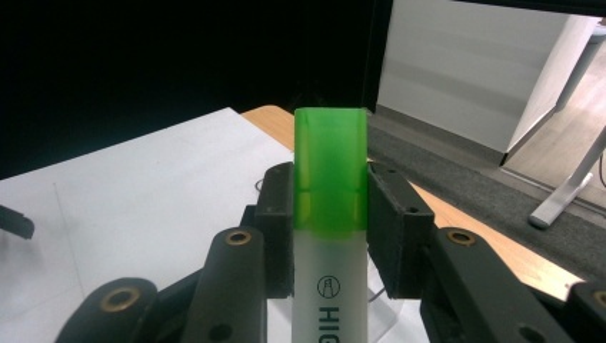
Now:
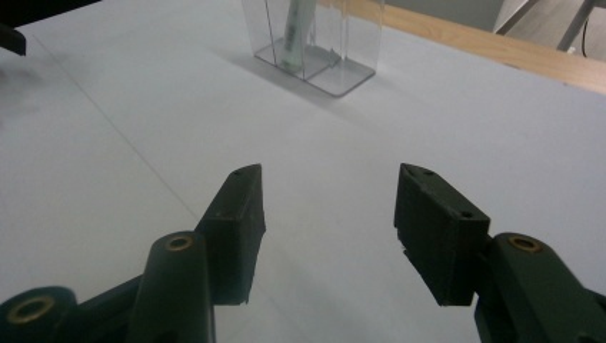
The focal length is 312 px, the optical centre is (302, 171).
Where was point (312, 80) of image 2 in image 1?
hidden
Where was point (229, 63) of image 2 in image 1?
hidden
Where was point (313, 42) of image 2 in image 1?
hidden
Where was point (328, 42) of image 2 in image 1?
hidden
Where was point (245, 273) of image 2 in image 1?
on the gripper
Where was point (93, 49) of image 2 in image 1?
[106, 216]
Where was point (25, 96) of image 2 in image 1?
[18, 285]
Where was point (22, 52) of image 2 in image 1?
[27, 236]
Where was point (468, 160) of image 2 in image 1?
out of view
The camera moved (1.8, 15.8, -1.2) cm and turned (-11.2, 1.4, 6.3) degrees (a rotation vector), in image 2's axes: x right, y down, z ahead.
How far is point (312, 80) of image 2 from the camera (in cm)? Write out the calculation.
Same point in image 1: hidden, so can't triangulate
Depth by eye: about 29.0 cm
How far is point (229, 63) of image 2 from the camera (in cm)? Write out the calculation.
Same point in image 1: hidden, so can't triangulate
Depth by eye: about 33.4 cm
